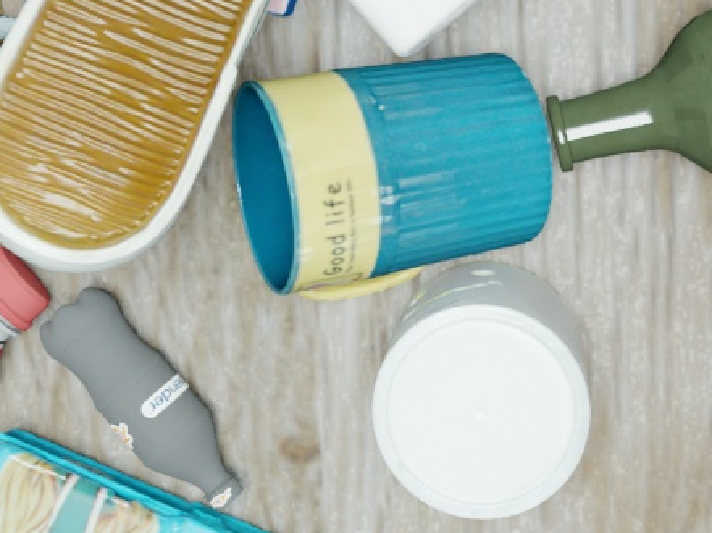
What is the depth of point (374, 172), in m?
0.548
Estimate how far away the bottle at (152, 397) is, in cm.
63.4
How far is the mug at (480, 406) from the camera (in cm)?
58.5
